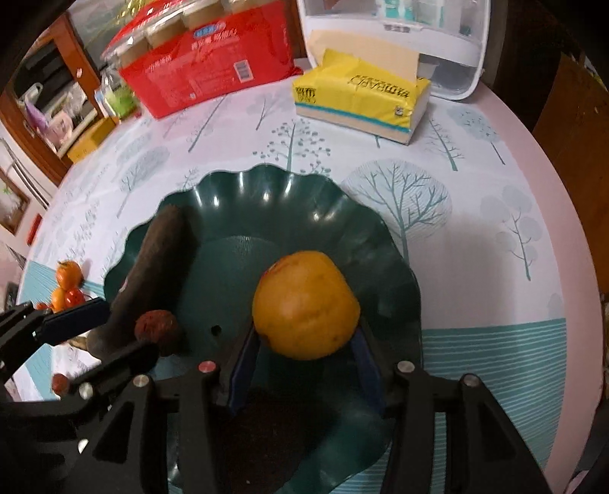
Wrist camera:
Estimate depth: the tissue pack near (362, 99).
[a] 173 millimeters
[b] 331 millimeters
Answer: a
Estimate depth: the orange near (305, 304).
[a] 88 millimeters
[b] 127 millimeters
Answer: a
Estimate depth: the dark green bowl near (267, 198).
[a] 163 millimeters
[b] 353 millimeters
Answer: a
